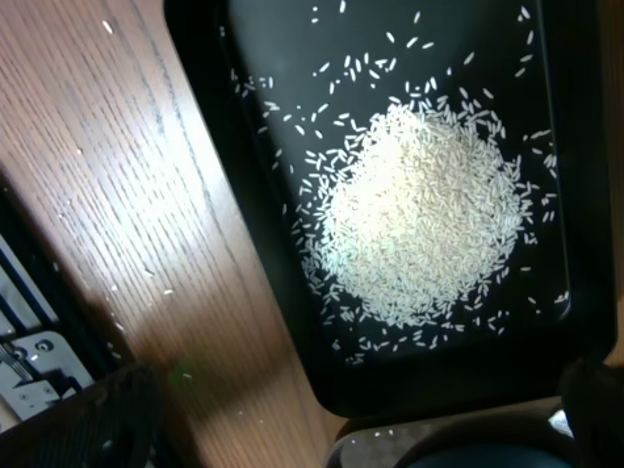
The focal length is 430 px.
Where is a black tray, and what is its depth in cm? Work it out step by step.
Position in the image: (245, 34)
Opposite edges: (240, 208), (607, 186)
Size in pixels = √((607 − 240)² + (208 − 186)²) = 368 px
True size ≈ 19.9 cm
Distance from the camera = focal length × true size ÷ size in pixels = 430 × 19.9 ÷ 368 = 23.3 cm
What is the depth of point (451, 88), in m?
0.23
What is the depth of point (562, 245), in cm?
26.9
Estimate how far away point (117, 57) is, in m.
0.23
